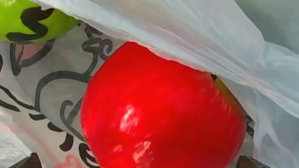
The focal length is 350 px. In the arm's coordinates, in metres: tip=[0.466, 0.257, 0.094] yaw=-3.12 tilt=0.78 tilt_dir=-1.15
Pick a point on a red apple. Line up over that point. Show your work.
Red apple: pixel (162, 121)
Where the gripper would land: (141, 163)
Offset right in the picture ≈ 0.009 m
Offset up in the picture ≈ 0.019 m
Picture right, in the arm's axes = (cos(yaw), sin(yaw)) = (cos(-3.12), sin(-3.12)) = (-1.000, -0.022)
Picture up, in the arm's axes = (-sin(yaw), cos(yaw)) = (0.022, -1.000)
Move = offset right × picture right + offset up × picture up = 0.009 × (-1.000, -0.022) + 0.019 × (0.022, -1.000) = (-0.009, -0.019) m
New position = tip + move = (0.466, 0.257) + (-0.009, -0.019) = (0.457, 0.238) m
Distance to move = √((-0.009)² + (-0.019)²) = 0.021 m
Lined up already (within 0.02 m)? 0.021 ≥ 0.02, so no
